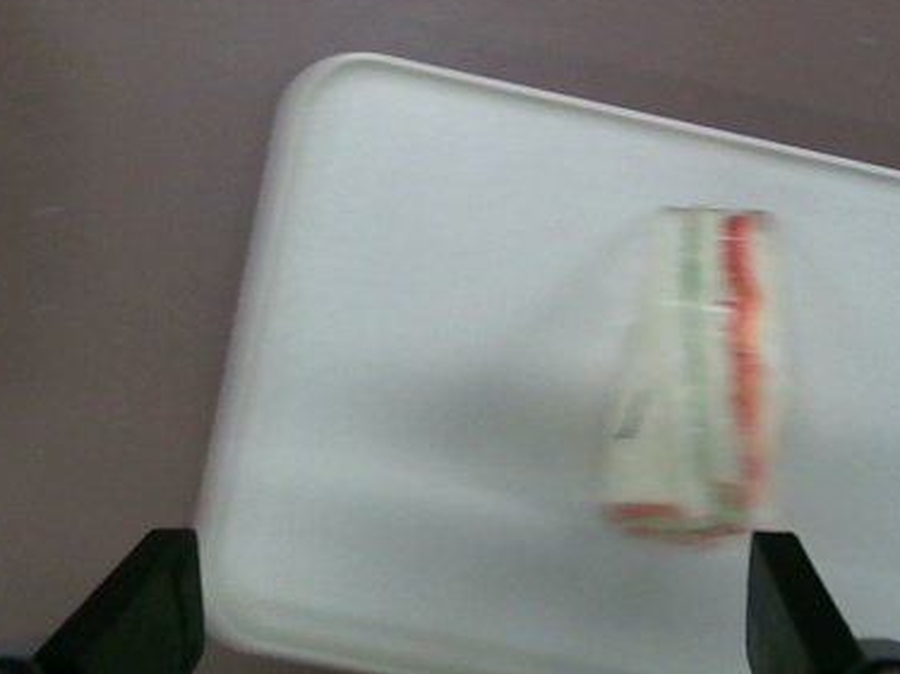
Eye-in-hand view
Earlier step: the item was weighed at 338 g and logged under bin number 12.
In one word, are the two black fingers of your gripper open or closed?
Open
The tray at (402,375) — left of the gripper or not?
Yes
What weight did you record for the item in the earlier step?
338 g
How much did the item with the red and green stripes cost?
I can't tell its price from the photo.
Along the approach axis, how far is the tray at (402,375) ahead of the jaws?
Ignoring sideways offset, the tray at (402,375) is ahead of the fingertips along the approach axis by 243 mm.
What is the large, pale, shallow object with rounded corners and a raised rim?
A tray
